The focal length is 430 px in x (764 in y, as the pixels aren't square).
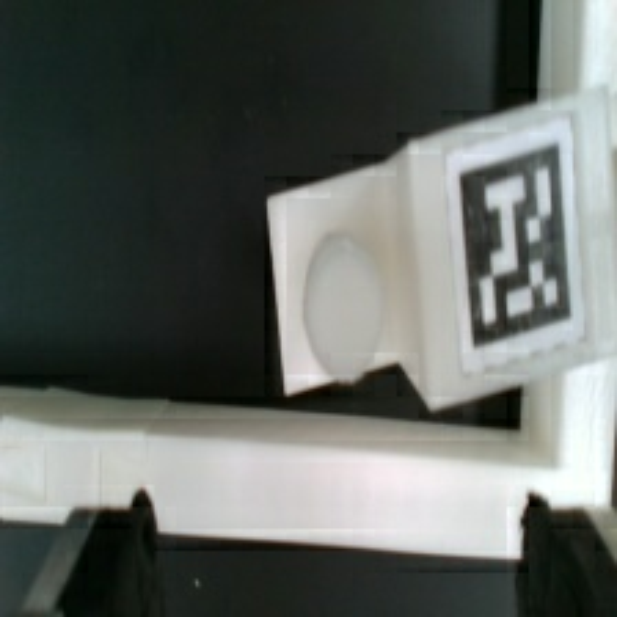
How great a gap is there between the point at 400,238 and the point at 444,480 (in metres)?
0.08

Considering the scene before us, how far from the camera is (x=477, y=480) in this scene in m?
0.16

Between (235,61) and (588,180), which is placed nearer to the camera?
(588,180)

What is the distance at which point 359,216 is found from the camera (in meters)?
0.11

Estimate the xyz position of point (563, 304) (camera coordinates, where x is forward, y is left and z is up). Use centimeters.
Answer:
(8.7, -5.0, 0.0)

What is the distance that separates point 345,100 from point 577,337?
114 mm

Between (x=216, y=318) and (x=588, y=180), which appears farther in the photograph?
(x=216, y=318)

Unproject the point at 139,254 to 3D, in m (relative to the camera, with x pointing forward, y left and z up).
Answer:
(0.184, 0.073, 0.012)

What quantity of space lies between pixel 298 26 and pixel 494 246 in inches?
4.63

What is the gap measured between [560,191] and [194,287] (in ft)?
0.46

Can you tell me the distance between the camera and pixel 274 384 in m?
0.19

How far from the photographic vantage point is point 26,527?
0.19 meters

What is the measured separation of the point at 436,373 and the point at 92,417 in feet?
0.44

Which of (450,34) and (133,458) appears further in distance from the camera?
(450,34)

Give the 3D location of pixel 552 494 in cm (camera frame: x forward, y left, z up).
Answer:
(16.1, -8.8, -4.0)

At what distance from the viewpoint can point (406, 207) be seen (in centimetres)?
9.1

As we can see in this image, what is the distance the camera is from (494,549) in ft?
0.53

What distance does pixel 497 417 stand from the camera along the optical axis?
0.18 m

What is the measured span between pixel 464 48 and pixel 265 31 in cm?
8.2

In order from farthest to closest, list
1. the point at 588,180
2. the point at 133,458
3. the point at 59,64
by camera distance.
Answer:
the point at 59,64
the point at 133,458
the point at 588,180

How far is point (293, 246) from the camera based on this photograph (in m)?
0.11

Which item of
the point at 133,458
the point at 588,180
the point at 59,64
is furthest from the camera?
the point at 59,64

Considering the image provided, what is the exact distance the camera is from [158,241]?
0.18 meters
